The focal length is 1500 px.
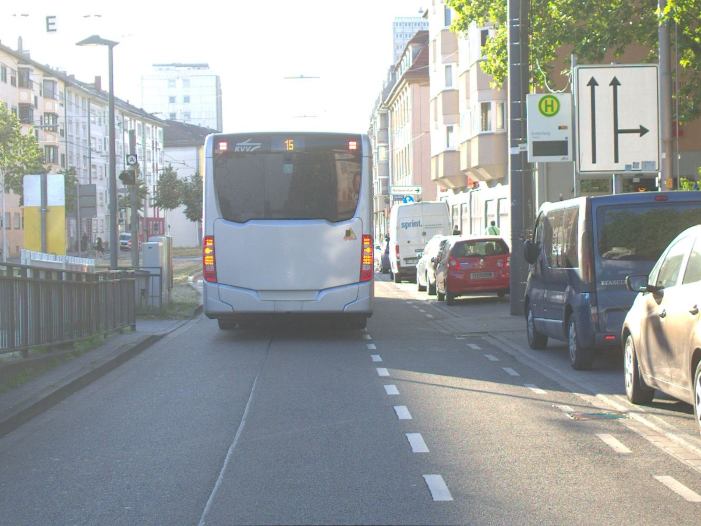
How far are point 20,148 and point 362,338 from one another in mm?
44979

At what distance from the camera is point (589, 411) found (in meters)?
13.4

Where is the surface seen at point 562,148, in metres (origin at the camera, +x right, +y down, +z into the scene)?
(3.25, -1.74, 23.02)

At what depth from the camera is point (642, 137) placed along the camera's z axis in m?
22.3

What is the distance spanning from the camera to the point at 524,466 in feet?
33.2

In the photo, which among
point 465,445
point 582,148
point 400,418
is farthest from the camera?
point 582,148

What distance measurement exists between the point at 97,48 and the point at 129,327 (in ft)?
14.5

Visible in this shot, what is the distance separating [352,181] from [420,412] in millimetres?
8600

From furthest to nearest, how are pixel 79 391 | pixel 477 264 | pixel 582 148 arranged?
pixel 477 264
pixel 582 148
pixel 79 391

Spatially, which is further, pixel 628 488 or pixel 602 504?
pixel 628 488

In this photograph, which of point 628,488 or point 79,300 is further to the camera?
point 79,300

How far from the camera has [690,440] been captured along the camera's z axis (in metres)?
11.3

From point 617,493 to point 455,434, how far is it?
8.98 feet

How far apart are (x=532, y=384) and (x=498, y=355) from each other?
3.80 metres

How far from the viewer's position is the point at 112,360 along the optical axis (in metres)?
17.4

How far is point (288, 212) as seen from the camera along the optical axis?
849 inches

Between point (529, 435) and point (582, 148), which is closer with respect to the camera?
point (529, 435)

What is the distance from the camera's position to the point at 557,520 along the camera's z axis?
8.17 metres

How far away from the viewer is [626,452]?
1091cm

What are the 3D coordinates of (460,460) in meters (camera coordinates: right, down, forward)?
(0.76, 1.35, 10.37)

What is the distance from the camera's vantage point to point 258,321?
79.8 ft

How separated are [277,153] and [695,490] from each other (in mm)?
13161

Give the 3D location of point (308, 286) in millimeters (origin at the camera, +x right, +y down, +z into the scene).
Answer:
(-610, 328, 21569)
